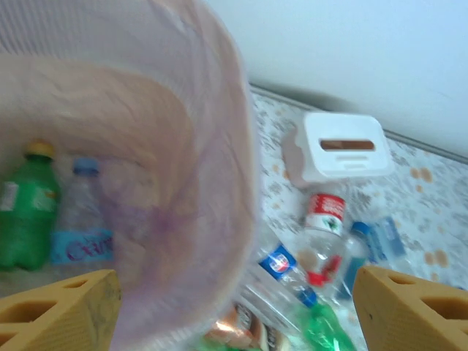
As viewed by the camera, the yellow bottle cap near 39,148 sits, relative to the gripper fingers, on the left.
In image coordinates, the gripper lies on the following side of the green bottle near 30,193: right.
